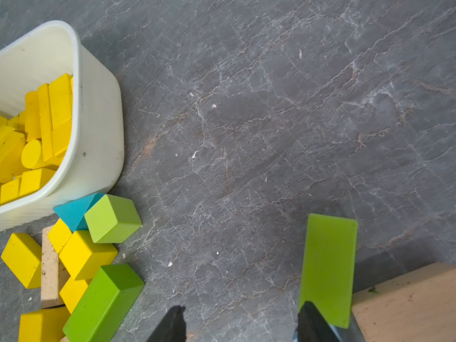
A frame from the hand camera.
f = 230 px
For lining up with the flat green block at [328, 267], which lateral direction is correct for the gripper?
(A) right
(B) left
A
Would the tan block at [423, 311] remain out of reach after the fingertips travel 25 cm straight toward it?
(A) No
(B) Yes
A
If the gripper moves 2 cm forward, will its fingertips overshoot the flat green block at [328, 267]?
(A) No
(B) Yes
A
